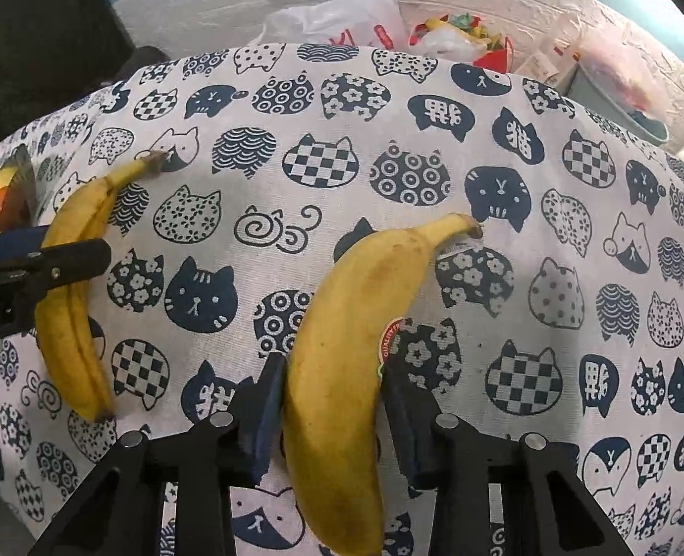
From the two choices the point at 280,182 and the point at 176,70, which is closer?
the point at 280,182

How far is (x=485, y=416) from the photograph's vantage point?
0.115 metres

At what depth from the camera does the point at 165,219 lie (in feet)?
0.490

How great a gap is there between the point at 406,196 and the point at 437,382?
0.090m

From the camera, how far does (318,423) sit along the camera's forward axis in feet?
0.302

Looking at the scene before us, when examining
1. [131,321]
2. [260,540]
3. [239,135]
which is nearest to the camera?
[260,540]

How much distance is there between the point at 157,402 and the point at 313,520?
9.2cm

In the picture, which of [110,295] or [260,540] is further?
[110,295]

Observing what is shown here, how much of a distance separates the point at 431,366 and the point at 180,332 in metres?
0.118

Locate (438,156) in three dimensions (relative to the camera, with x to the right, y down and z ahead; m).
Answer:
(0.051, -0.065, 0.148)

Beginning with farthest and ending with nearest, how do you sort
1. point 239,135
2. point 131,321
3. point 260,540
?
point 239,135 > point 131,321 > point 260,540

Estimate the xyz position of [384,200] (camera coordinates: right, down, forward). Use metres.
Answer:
(0.021, -0.039, 0.149)

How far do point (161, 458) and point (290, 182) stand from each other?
0.137 meters

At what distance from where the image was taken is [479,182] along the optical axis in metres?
0.145

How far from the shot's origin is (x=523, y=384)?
11.8 centimetres

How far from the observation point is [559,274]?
0.423 feet

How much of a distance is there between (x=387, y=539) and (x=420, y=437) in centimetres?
7.3

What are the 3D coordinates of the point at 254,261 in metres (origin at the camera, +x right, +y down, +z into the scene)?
(-0.042, -0.008, 0.143)

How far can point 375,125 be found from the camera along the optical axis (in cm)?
15.4

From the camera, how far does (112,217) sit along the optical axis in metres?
0.150

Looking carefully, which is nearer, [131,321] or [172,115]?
[131,321]

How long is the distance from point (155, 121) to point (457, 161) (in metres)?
0.205

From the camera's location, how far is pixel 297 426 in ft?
0.309
